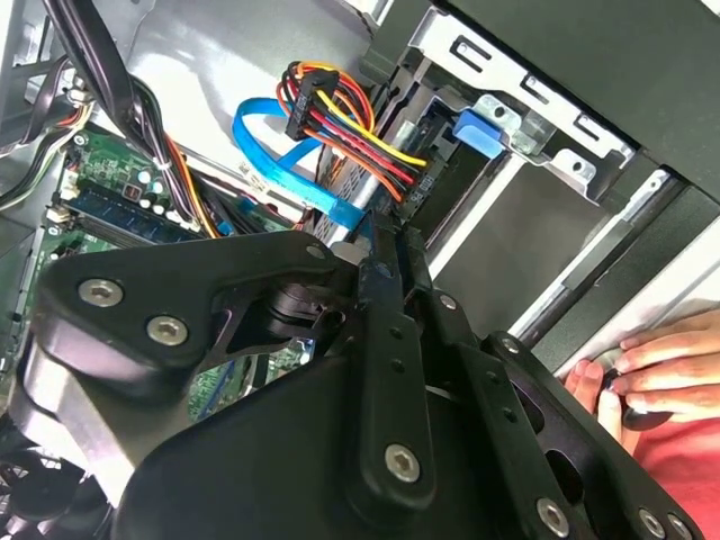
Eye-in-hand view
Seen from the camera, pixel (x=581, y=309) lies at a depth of 16.8 centimeters.
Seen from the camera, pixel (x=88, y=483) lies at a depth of 32.1 centimeters.
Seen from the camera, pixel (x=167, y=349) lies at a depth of 7.1 centimeters.
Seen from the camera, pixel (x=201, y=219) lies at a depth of 25.6 centimeters.
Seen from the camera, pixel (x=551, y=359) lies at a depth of 18.0 centimeters.
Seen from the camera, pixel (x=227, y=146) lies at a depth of 30.2 centimeters.
